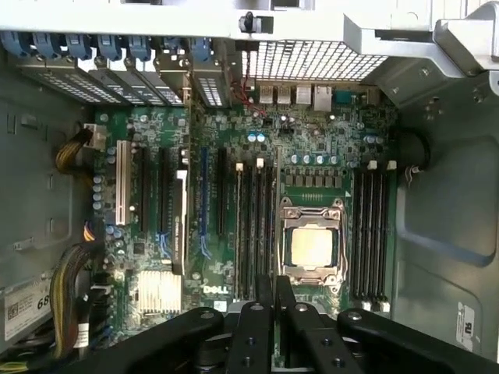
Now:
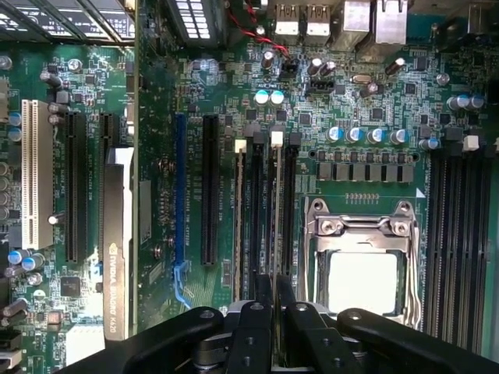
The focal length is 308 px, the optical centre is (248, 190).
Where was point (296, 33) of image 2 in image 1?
[271, 102]
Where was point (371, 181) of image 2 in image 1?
[317, 187]
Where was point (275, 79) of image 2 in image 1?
[260, 126]
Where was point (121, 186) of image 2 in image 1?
[181, 191]
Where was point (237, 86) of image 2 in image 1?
[237, 130]
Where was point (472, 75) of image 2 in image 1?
[379, 123]
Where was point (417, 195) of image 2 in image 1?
[346, 195]
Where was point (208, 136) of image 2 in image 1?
[221, 160]
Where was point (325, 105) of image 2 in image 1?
[290, 141]
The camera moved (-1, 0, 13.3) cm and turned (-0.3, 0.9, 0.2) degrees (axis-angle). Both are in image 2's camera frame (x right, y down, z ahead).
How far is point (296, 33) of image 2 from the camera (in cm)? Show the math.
Match in image 1: (271, 102)
Lens distortion: small
Without the rotation = (271, 102) rotated by (0.3, -0.9, -0.2) degrees = (266, 100)
Shift in y = 100 − 33 = 67 px
Pixels from centre = 100 − 190 = -90 px
Depth = (focal length × move down − pixels from centre × move ahead) ÷ shift = (308 × 0 − (-90) × 13.3) ÷ 67 = (0 − (-1197)) ÷ 67 = 1197 ÷ 67 = 17.9 cm
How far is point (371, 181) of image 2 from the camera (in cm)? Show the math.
Match in image 1: (317, 187)
Lens distortion: small
Without the rotation = (317, 187) rotated by (0.3, -0.9, -0.2) degrees = (312, 185)
Shift in x = 312 − 371 = -59 px
Pixels from centre = 312 − 248 = 64 px
Depth = (focal length × move right − pixels from centre × move ahead) ÷ shift = (308 × (-1) − 64 × 13.3) ÷ (-59) = (-308 − 851.2) ÷ (-59) = -1159.2 ÷ (-59) = 19.6 cm
